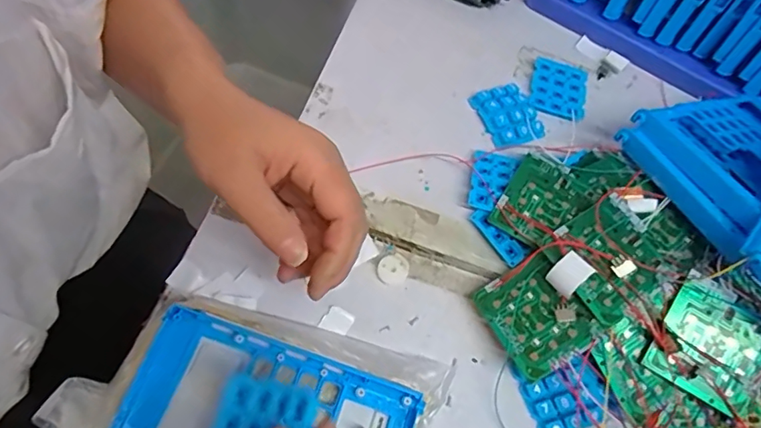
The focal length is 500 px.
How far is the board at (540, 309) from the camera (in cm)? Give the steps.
Opposite edges: (491, 281), (553, 371)
Physical size ≈ 7.7 cm
Apparent size = √((553 − 491)² + (371 − 281)²) = 109 px
Distance = focal length × physical size ÷ apparent size = 500 × 7.7 ÷ 109 = 35.3 cm
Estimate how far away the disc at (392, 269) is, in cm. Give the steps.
Opposite edges: (376, 268), (409, 268)
Physical size ≈ 2.5 cm
Apparent size = 409 − 376 = 33 px
Distance = focal length × physical size ÷ apparent size = 500 × 2.5 ÷ 33 = 37.9 cm
